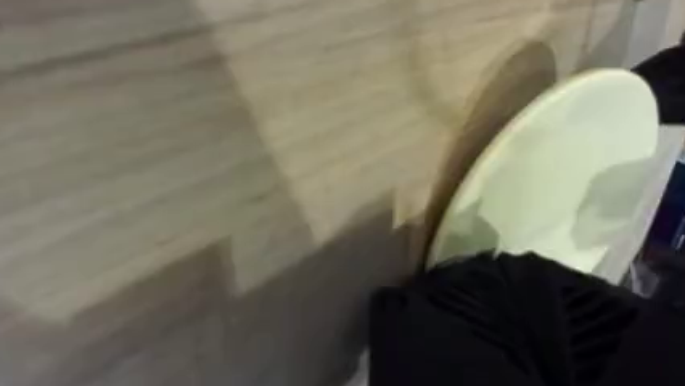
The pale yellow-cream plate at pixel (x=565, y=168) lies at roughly 200 mm from the camera.
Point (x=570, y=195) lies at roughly 207 mm from the camera.
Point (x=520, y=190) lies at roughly 193 mm from the camera.
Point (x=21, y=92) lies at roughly 67 mm from the camera.
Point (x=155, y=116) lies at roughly 83 mm from the camera.
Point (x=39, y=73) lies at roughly 68 mm from the camera.
